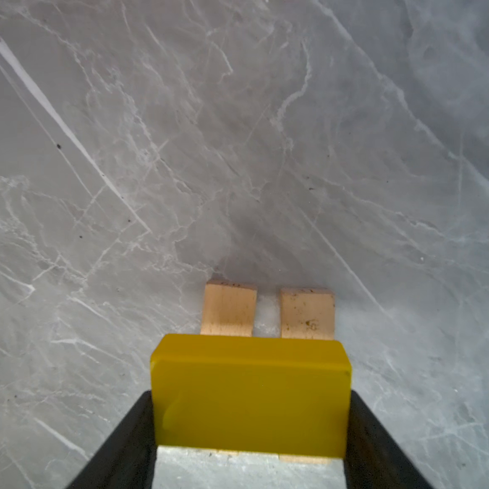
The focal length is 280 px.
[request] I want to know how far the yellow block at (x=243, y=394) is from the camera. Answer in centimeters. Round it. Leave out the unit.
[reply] 9
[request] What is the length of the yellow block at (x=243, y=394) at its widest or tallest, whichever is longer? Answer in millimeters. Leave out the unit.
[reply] 60
